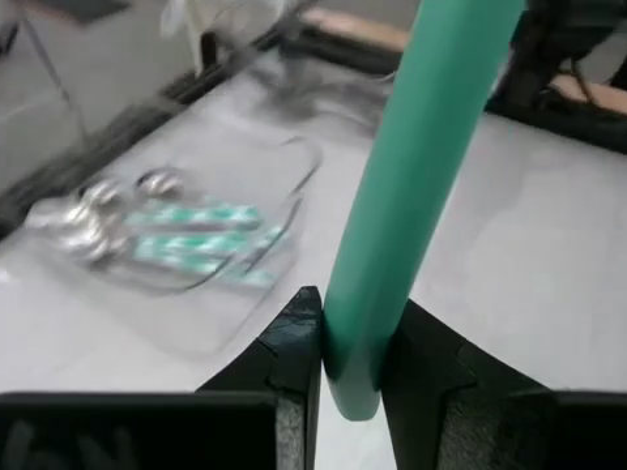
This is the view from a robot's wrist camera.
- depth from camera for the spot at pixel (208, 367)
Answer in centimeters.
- about 31.1 centimetres
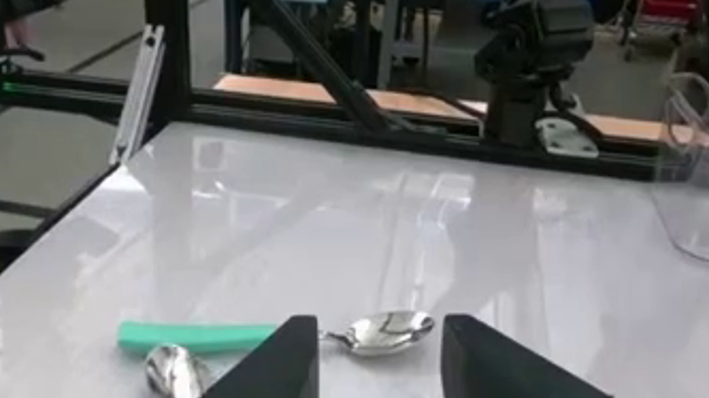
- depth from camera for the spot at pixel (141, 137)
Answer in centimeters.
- about 67.0 centimetres
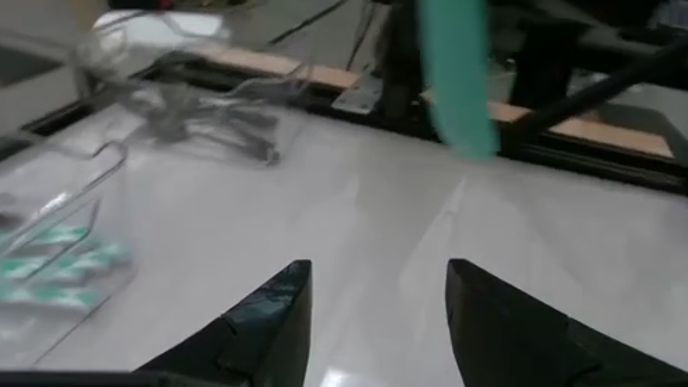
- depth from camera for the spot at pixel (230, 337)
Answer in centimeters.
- about 6.7 centimetres
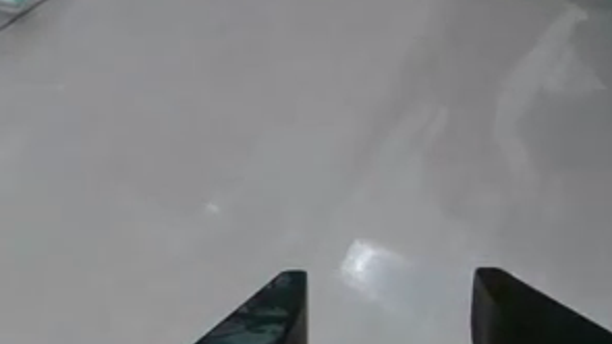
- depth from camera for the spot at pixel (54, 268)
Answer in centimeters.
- about 25.0 centimetres
